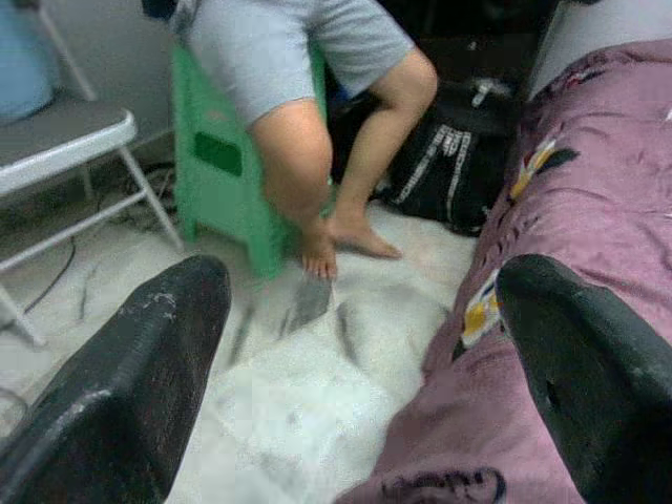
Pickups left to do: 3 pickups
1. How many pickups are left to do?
3 pickups
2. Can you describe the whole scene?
A barefoot person in light grey shorts sits on a green plastic stool in a room with a pale, marbled floor. A metal-framed chair stands on the left, a purple patterned cover is spread along the right, and a black bag rests on the floor behind the person's feet. Two dark gripper fingers reach in from the lower corners.
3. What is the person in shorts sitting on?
A green plastic stool
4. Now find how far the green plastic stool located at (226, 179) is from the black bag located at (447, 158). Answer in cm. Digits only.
61.8
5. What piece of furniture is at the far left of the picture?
A chair with a white metal frame
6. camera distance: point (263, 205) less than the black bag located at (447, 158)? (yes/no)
Yes
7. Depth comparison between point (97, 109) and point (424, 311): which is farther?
point (424, 311)
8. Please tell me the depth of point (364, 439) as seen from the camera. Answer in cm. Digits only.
83.8
